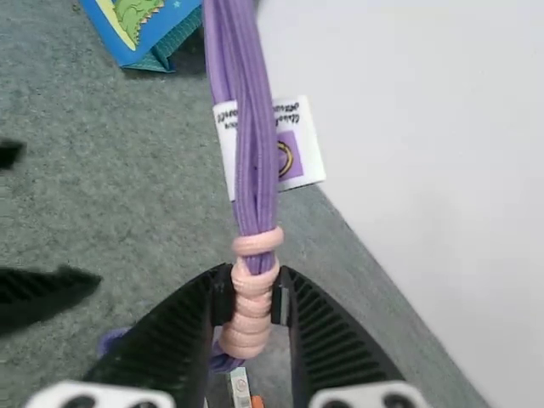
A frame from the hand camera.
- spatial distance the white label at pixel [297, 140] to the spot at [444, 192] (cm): 36
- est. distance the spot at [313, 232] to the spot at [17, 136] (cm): 36
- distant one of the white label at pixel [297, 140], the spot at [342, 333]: white label at pixel [297, 140]
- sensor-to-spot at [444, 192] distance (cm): 43
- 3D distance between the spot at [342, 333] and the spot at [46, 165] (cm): 41
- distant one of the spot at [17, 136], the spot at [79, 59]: spot at [79, 59]
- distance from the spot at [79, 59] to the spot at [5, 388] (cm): 39
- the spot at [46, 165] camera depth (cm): 40
